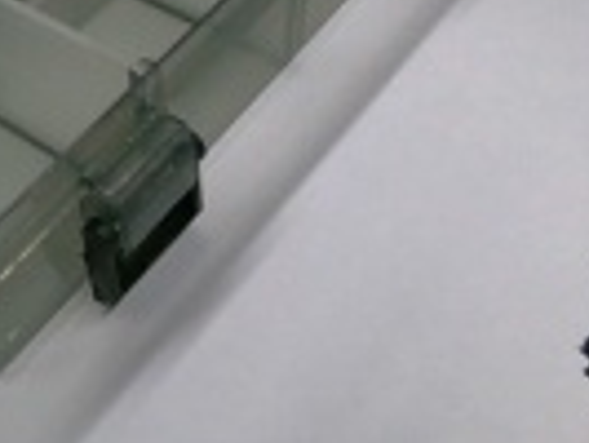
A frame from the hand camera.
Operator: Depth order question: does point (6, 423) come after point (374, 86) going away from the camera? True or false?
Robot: False
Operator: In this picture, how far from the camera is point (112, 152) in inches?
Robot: ~6.2 in
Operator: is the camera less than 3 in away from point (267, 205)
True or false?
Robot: False
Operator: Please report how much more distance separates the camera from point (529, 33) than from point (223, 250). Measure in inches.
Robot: ~1.5 in
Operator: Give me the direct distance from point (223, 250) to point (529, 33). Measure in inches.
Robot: ~3.5 in
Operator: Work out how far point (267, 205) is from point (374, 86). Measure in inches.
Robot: ~1.6 in
